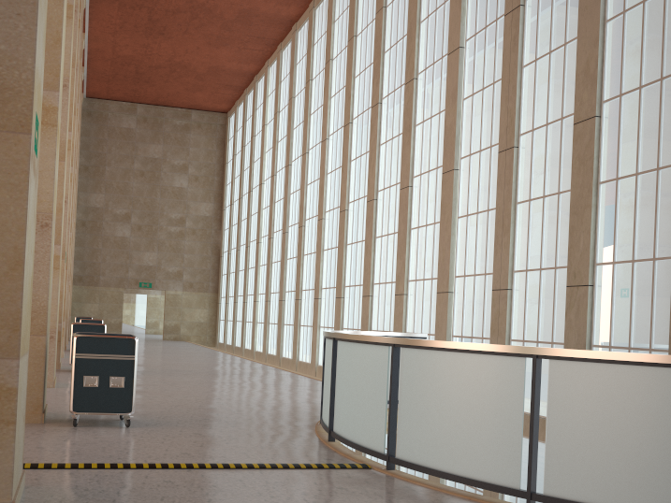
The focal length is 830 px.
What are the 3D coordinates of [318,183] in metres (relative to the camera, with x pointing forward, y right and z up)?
(37.93, -0.78, 3.06)

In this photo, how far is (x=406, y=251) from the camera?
26.9 m

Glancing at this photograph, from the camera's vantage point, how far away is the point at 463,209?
76.8ft

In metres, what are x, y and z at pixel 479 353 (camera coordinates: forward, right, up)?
(9.49, 1.65, -1.18)

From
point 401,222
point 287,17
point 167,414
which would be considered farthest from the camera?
point 287,17

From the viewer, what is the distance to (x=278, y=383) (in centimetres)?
2473

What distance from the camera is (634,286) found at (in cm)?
1608

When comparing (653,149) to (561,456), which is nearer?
(561,456)

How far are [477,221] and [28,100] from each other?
53.6 feet

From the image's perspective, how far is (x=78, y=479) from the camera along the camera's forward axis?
919 centimetres

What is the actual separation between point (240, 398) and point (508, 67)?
1059 centimetres

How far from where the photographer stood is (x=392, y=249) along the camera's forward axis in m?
28.4

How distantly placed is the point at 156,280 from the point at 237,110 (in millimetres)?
13652

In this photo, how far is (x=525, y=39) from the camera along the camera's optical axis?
20907mm

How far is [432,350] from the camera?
10132 mm

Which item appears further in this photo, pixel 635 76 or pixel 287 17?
pixel 287 17

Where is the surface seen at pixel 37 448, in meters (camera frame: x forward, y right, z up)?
(11.10, -4.10, -2.71)

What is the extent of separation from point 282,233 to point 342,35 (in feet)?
39.4

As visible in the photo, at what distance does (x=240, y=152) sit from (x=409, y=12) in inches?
1216

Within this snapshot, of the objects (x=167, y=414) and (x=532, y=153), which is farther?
(x=532, y=153)

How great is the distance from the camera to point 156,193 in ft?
201

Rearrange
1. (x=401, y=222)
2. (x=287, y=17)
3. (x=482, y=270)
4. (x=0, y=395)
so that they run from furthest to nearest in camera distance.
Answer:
(x=287, y=17) → (x=401, y=222) → (x=482, y=270) → (x=0, y=395)

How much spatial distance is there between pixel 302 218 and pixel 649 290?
2521 centimetres
